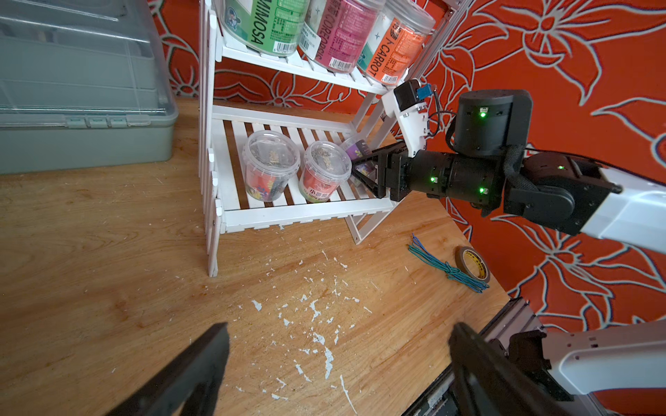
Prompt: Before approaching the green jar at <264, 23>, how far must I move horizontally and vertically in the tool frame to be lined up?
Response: Left: 6.9 cm, then up: 13.0 cm

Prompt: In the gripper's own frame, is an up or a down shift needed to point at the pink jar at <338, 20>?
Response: Up

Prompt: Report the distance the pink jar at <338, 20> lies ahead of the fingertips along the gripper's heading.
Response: 24.6 cm

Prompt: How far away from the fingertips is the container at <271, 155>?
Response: 23.7 cm

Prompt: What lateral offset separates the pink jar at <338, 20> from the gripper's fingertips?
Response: Right: 0.2 cm

